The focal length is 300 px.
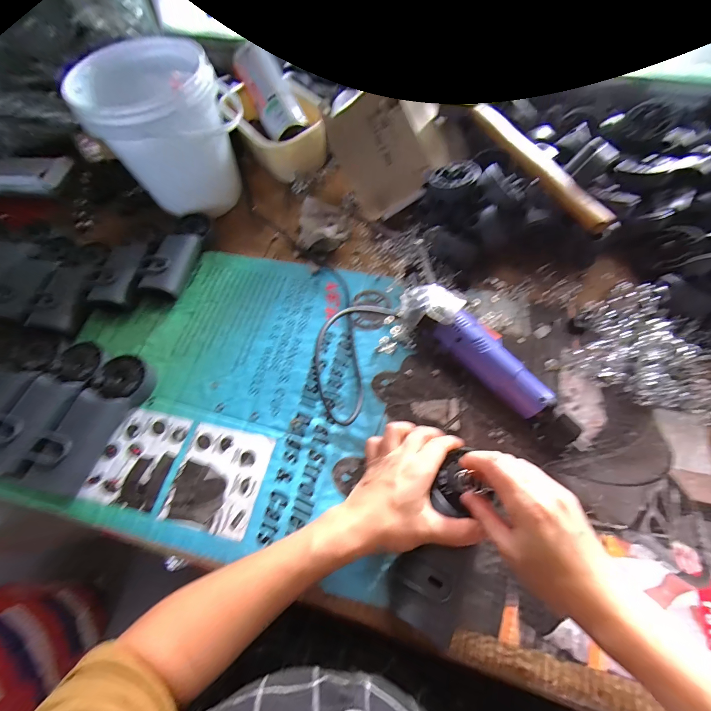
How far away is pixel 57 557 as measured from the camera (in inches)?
39.59

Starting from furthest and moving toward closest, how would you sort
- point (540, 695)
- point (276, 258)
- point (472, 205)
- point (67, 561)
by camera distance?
point (67, 561) > point (276, 258) > point (472, 205) > point (540, 695)

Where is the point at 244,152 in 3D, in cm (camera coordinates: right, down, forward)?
(-21.5, -39.2, 58.1)

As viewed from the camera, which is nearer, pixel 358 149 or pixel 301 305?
pixel 301 305

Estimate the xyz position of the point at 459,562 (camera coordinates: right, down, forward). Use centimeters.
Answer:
(9.2, 18.3, 26.6)

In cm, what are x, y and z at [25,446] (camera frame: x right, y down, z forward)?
(-36.8, 10.2, 33.6)

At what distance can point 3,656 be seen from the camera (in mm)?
699

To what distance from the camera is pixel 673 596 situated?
0.902 feet

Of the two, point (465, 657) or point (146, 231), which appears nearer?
point (465, 657)

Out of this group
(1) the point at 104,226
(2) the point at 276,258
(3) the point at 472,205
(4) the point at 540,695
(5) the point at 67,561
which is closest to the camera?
(4) the point at 540,695

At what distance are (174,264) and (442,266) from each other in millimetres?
387

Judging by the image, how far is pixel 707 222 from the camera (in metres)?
0.411

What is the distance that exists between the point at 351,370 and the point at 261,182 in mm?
420

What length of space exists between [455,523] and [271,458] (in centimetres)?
20.2

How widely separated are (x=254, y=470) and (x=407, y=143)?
20.33 inches

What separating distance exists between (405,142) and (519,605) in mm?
599

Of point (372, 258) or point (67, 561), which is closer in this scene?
point (372, 258)

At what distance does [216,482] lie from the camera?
1.099 ft

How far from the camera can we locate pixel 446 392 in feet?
1.207

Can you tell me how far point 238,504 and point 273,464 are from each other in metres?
0.052

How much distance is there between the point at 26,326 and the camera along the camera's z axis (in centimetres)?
40.0

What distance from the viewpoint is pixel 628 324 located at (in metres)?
0.373

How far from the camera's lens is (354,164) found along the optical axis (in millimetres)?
482
